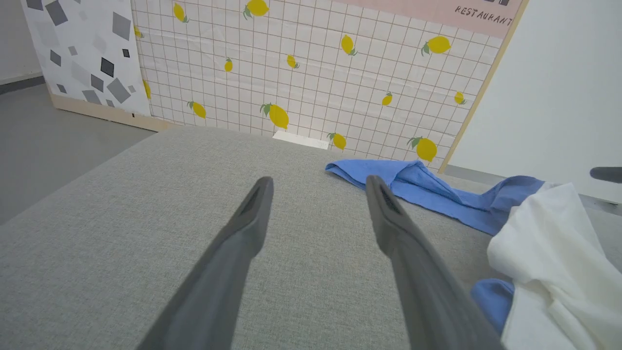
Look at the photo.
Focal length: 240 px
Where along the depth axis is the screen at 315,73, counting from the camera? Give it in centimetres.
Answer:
84.3 cm
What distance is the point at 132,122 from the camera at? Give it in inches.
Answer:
42.8 in
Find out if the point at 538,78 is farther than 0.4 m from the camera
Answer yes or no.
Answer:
Yes
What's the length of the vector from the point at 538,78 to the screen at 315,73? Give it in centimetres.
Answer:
87.5 cm
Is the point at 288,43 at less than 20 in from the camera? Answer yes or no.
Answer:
No
